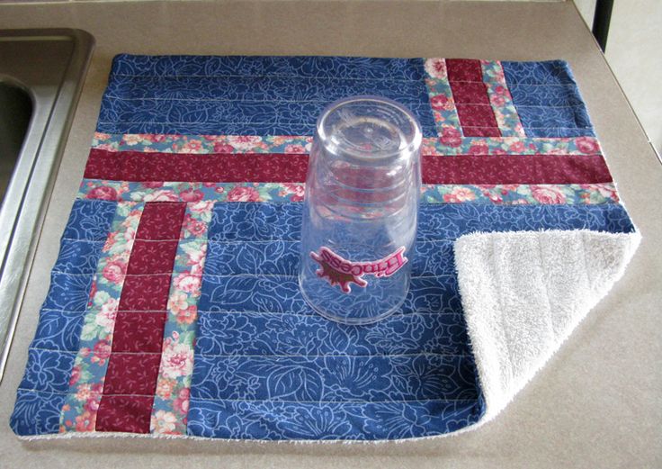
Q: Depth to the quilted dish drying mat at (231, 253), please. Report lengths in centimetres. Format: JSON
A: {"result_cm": 78.2}
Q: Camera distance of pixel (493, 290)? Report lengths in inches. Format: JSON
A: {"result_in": 29.6}
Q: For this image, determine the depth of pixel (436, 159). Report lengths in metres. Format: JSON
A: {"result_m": 0.853}
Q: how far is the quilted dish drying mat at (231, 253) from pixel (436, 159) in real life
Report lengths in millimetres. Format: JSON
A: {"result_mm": 197}
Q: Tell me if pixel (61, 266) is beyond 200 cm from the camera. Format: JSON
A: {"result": false}
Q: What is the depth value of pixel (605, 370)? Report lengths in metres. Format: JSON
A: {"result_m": 0.721}
